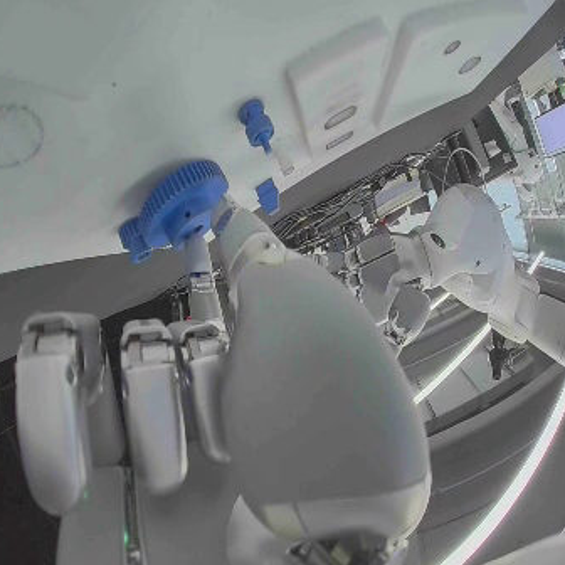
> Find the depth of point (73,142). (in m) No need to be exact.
Depth: 0.05 metres.
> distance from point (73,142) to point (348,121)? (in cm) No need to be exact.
Roughly 17 centimetres.
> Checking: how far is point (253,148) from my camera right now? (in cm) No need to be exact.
14 centimetres, roughly.
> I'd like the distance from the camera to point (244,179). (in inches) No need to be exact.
It's 7 inches away.
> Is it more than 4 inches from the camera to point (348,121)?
Yep.
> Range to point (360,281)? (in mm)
That's 277 millimetres.
